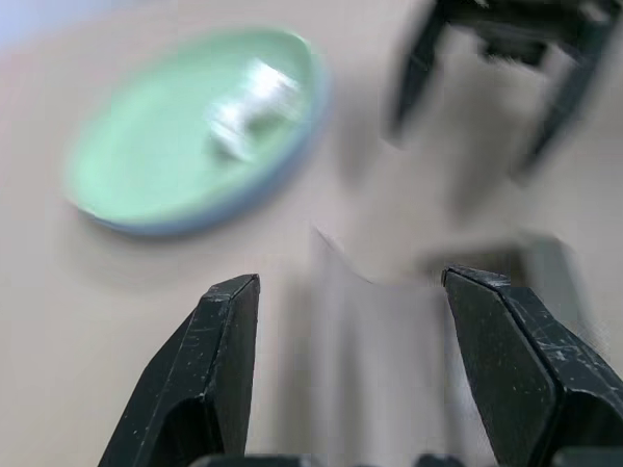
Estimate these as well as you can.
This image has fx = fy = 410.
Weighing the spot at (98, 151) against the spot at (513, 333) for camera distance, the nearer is the spot at (513, 333).
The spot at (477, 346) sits 86mm from the camera.
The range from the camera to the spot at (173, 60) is 341mm.
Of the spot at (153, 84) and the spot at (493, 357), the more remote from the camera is the spot at (153, 84).
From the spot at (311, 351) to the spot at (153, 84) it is 266mm.
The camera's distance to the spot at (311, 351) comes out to 185mm.
